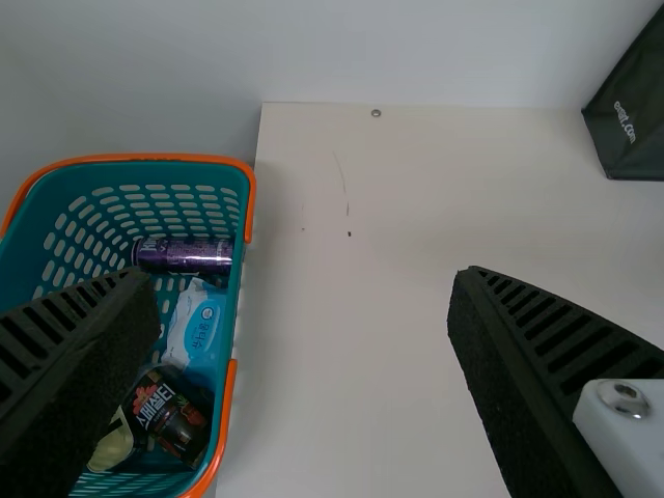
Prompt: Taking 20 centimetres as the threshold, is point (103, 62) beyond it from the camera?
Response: yes

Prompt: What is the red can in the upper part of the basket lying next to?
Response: That can is purple, not red.

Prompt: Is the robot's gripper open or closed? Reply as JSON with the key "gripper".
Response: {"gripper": "open"}

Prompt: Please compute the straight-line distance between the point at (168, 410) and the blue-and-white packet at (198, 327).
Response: 11.4 centimetres

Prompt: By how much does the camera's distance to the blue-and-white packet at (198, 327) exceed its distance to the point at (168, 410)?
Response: 8.1 centimetres

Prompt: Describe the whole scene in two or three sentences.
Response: A teal basket with orange trim sits to the left of a pale, mostly bare surface and holds a purple can, a blue-and-white packet and dark containers. Two black ribbed gripper fingers reach in from the left and right. Part of a dark object with white lettering shows in the top right corner.

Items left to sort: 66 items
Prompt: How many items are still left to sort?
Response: There are 66 items left to sort.

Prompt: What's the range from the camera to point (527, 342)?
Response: 8.2 centimetres

